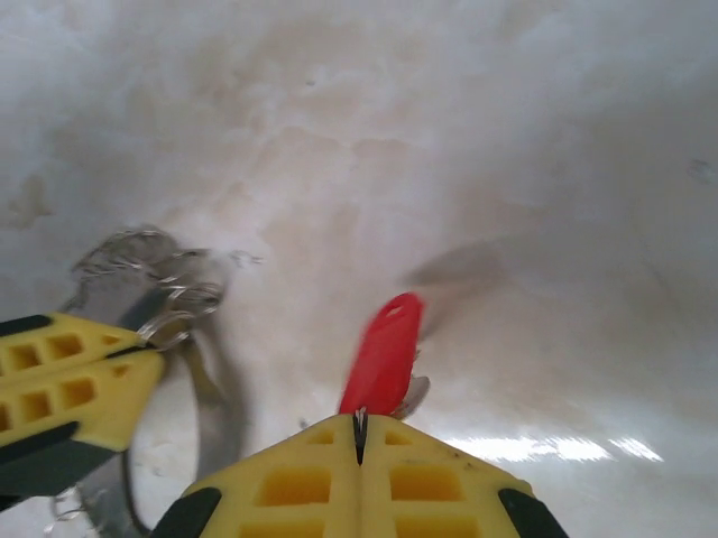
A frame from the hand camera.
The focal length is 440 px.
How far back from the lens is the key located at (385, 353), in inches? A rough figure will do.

4

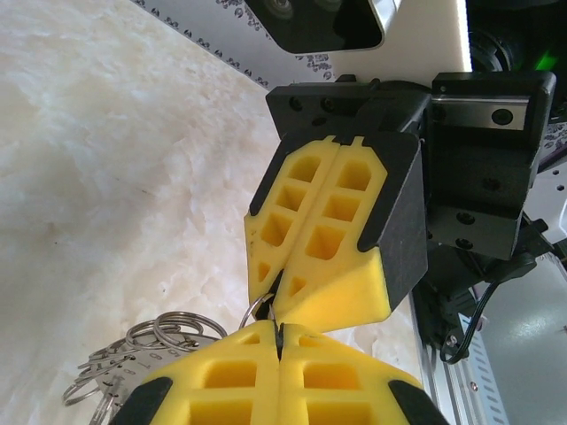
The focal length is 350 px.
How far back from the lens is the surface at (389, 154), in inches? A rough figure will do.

4

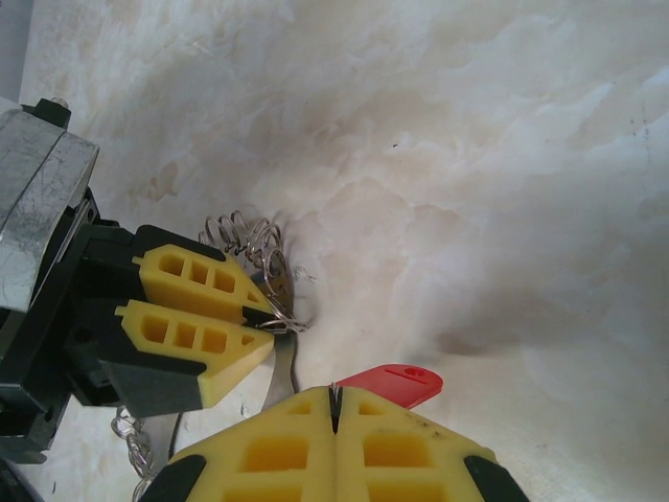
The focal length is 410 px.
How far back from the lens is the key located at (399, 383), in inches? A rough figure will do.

5

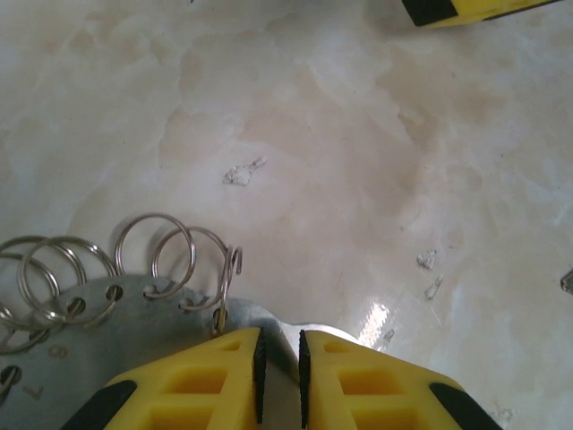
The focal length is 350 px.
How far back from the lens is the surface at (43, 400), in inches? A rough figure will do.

3

